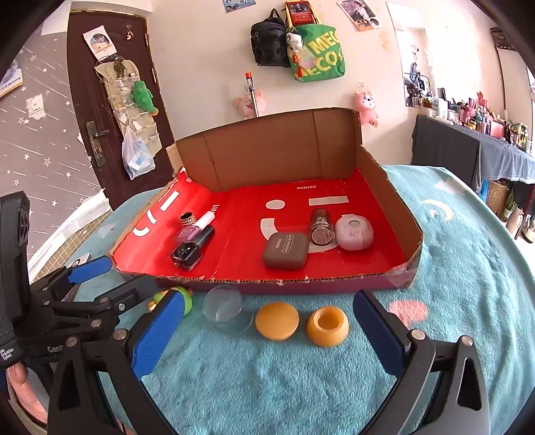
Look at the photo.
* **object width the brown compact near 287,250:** 4.8 centimetres.
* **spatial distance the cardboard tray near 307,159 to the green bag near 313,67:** 96.9 centimetres.
